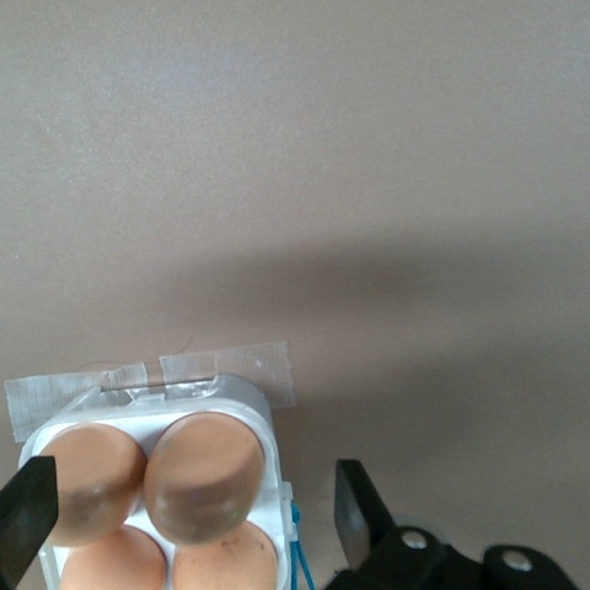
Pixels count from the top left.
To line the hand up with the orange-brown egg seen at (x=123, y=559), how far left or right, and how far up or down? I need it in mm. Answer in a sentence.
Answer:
Move 30 mm to the left and 40 mm down.
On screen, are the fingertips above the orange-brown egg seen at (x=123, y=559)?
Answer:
Yes.
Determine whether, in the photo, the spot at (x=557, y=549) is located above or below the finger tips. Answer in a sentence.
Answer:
The spot at (x=557, y=549) appears below the finger tips in the photo.
